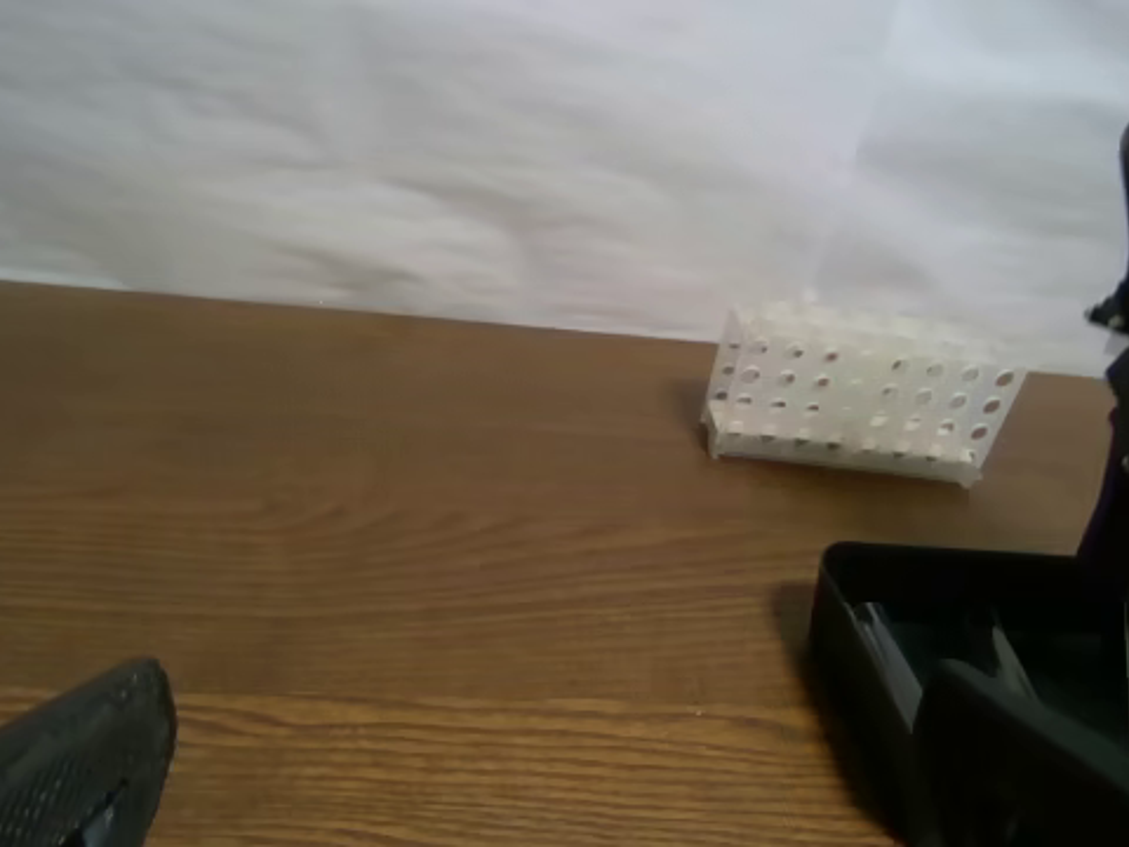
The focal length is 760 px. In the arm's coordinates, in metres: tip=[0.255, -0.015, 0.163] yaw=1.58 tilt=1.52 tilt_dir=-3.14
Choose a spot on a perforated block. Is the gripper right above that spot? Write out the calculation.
Perforated block: at (862, 396)
Going straight down, the gripper lands: below the image
Gap right in the image ≈ 0.208 m
Gap up in the image ≈ 0.364 m
Image right, in the arm's axes = (cos(yaw), sin(yaw)) = (cos(1.58), sin(1.58)) = (-0.009, 1.000)
Image up, in the arm's axes = (-sin(yaw), cos(yaw)) = (-1.000, -0.009)
Move = gap right × image right + gap up × image up = 0.208 × (-0.009, 1.000) + 0.364 × (-1.000, -0.009) = (-0.366, 0.205) m
New position = tip + move = (0.255, -0.015) + (-0.366, 0.205) = (-0.111, 0.190) m
Distance to move = √((-0.366)² + 0.205²) = 0.420 m
Lined up (within 0.02 m)? 0.420 ≥ 0.02, so no
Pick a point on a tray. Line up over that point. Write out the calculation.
Tray: at (909, 624)
Going straight down, the gripper lands: below the image
Gap right in the image ≈ 0.196 m
Gap up in the image ≈ 0.213 m
Image right, in the arm's axes = (cos(yaw), sin(yaw)) = (cos(1.58), sin(1.58)) = (-0.009, 1.000)
Image up, in the arm's axes = (-sin(yaw), cos(yaw)) = (-1.000, -0.009)
Move = gap right × image right + gap up × image up = 0.196 × (-0.009, 1.000) + 0.213 × (-1.000, -0.009) = (-0.215, 0.194) m
New position = tip + move = (0.255, -0.015) + (-0.215, 0.194) = (0.040, 0.179) m
Distance to move = √((-0.215)² + 0.194²) = 0.290 m
Lined up before the move (within 0.02 m)? 0.290 ≥ 0.02, so no
